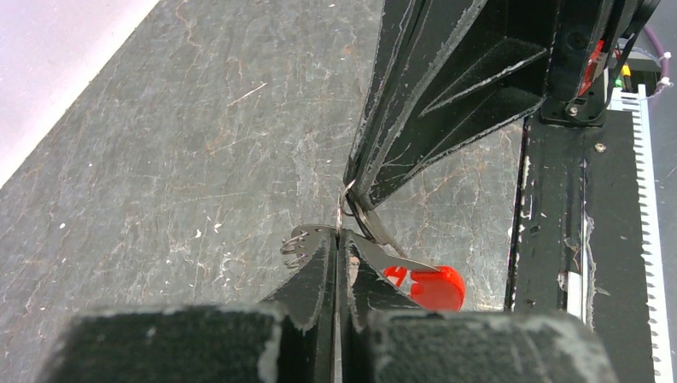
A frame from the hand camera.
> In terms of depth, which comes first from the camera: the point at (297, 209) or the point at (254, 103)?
The point at (297, 209).
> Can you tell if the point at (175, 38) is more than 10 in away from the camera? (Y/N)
Y.
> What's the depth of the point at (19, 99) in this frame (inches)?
22.6 in.
